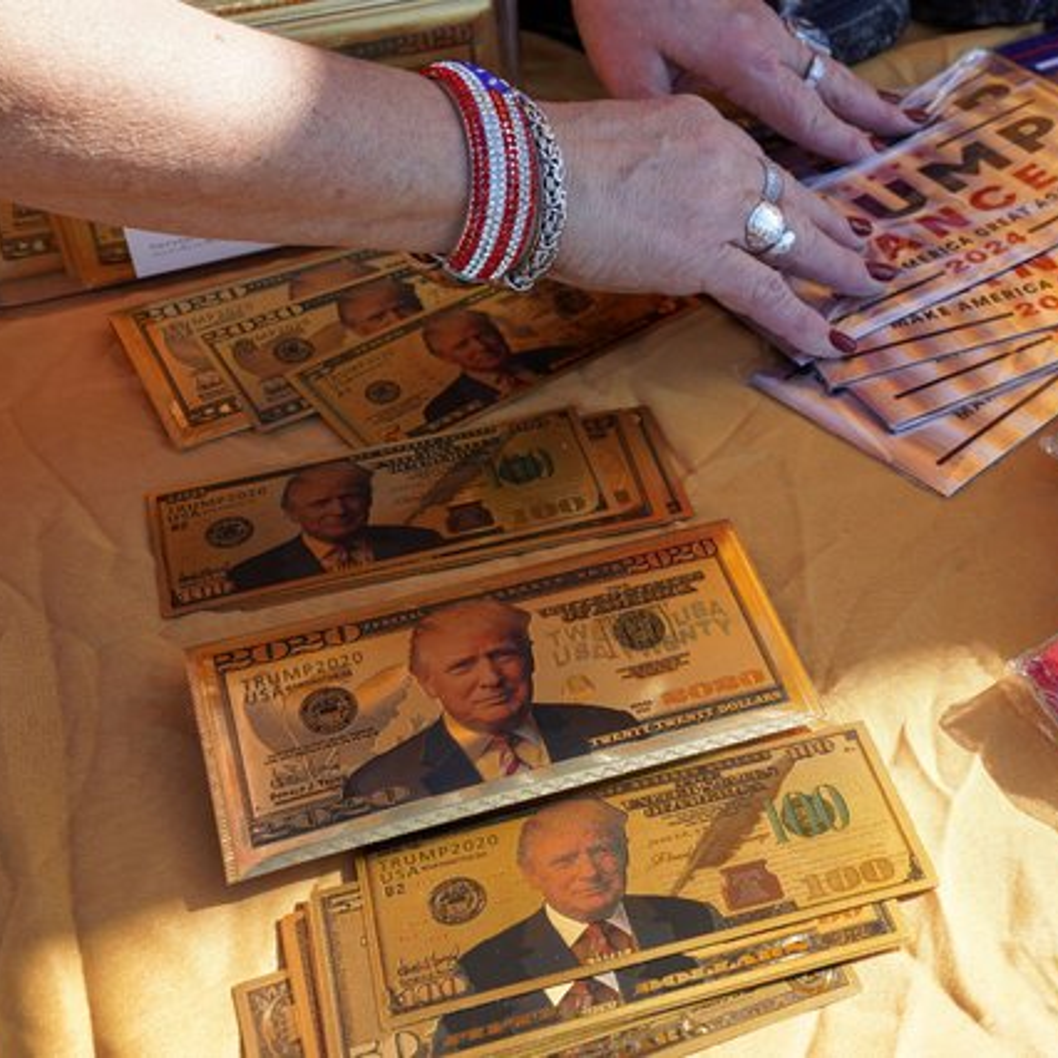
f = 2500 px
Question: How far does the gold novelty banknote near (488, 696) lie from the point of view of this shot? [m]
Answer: about 0.645 m

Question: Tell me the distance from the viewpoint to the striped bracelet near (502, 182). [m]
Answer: about 0.669 m

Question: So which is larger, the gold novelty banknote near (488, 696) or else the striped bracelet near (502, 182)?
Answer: the gold novelty banknote

